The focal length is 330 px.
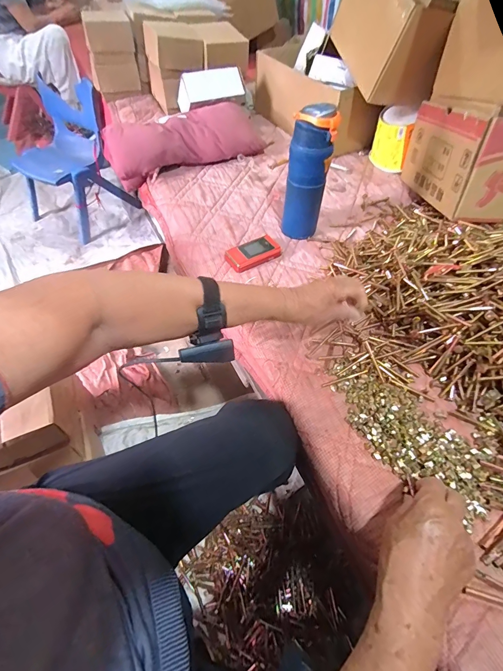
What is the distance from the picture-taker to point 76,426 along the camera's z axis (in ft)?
2.294

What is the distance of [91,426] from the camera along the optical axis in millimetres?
802

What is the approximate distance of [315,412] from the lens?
44.8 centimetres

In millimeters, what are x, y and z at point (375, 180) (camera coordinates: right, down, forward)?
(310, -388, 818)

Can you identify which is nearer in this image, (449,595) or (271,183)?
(449,595)

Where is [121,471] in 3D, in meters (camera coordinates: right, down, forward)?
(-0.166, 0.175, 0.418)

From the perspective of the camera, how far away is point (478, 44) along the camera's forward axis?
1.830 feet

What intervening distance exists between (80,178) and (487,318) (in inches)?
54.26

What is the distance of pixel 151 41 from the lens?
38.25 inches

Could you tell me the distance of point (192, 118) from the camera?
0.870 metres

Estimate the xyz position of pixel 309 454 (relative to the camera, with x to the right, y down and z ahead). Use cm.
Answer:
(7.7, 15.7, 43.3)

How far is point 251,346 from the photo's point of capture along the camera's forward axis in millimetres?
526

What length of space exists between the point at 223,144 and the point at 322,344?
0.625m

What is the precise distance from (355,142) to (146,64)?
0.695 meters

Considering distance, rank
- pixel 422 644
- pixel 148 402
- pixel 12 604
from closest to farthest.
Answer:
pixel 12 604 → pixel 422 644 → pixel 148 402

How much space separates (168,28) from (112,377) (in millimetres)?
1052

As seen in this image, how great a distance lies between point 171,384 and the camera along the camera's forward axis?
3.168 ft

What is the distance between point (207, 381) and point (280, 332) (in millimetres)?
537

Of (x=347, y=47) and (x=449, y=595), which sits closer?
(x=449, y=595)

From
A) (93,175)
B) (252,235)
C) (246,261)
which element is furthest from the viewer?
(93,175)

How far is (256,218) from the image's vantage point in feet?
2.358

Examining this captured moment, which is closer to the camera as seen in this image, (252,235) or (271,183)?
(252,235)

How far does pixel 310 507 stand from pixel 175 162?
2.962 feet
